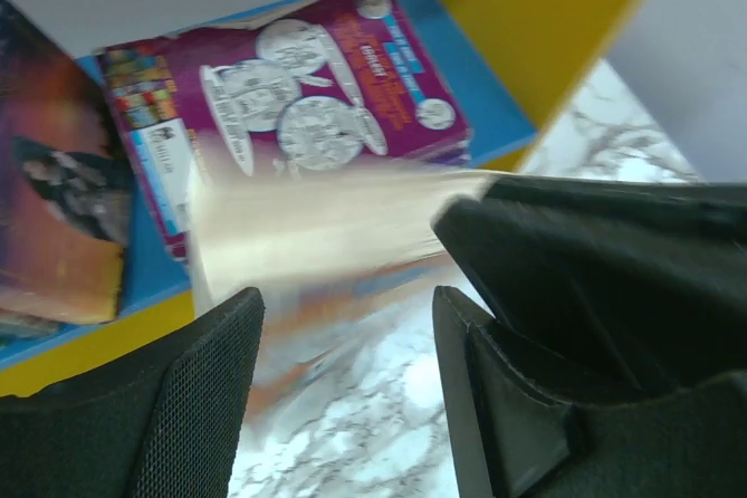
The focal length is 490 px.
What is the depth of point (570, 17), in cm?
30.2
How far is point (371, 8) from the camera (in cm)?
32.7
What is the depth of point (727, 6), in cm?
49.0
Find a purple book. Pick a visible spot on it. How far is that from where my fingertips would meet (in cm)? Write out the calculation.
Where the fingertips would meet: at (348, 296), depth ≈ 14.9 cm
Purple book: at (303, 85), depth ≈ 30.1 cm
Forward = object depth − fingertip depth = 30.1 − 14.9 = 15.2 cm
Right of the fingertips ≈ -3.5 cm
Down from the fingertips ≈ -11.2 cm
Total distance = √(forward² + right² + down²) = √(15.2² + (-3.5)² + (-11.2)²) = 19.2 cm
